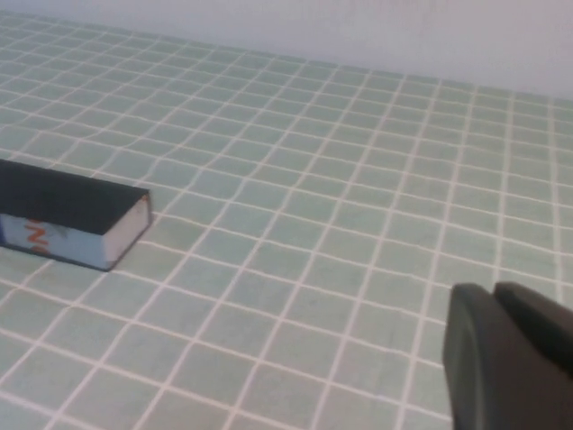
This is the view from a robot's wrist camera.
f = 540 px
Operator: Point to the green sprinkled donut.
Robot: Not visible.
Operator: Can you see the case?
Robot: Yep.
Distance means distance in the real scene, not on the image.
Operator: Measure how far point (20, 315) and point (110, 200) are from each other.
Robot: About 109 millimeters.
